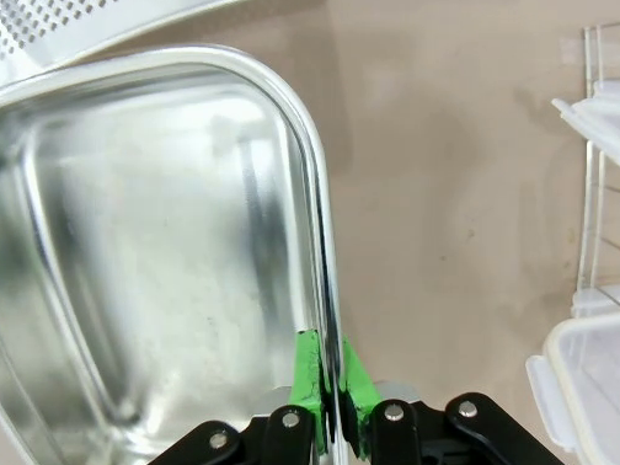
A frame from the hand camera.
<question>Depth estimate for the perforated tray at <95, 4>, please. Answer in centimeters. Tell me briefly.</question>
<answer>28 cm.</answer>
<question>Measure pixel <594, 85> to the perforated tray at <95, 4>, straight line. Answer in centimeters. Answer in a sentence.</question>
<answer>I get 37 cm.</answer>
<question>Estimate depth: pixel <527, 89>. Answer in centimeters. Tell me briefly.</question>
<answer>Maybe 27 cm.</answer>
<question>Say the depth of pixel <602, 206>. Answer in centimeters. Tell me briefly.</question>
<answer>Around 28 cm.</answer>
